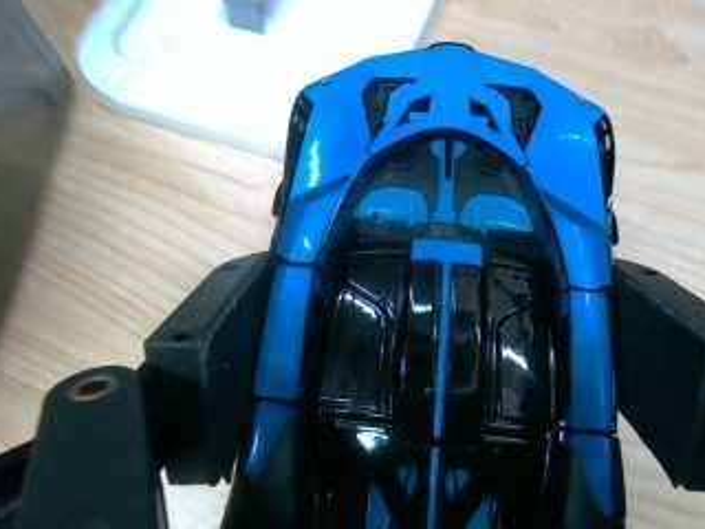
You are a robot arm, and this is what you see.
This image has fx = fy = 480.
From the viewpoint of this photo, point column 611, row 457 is 0.071 m away.
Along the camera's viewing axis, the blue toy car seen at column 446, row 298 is 0.079 m out.
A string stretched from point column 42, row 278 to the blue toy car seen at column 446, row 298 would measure 0.208 m.
